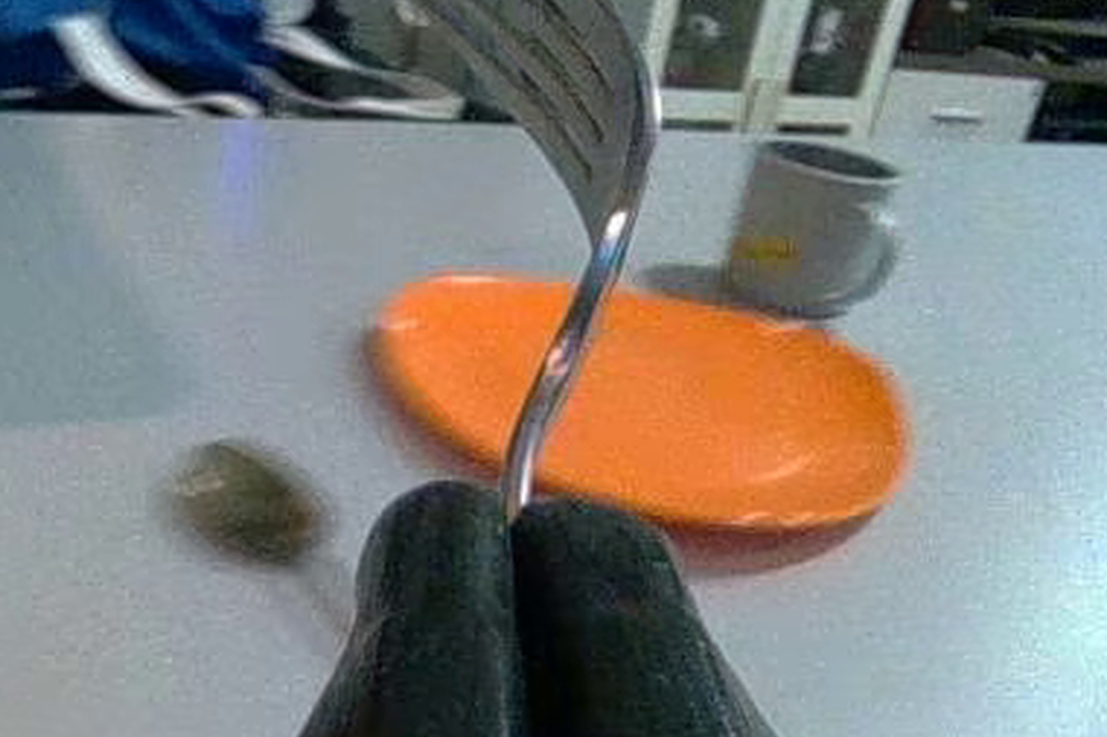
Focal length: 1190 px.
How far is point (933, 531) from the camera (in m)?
0.446
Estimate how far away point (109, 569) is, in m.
0.357
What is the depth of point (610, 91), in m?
0.121
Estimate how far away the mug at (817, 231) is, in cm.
62.1
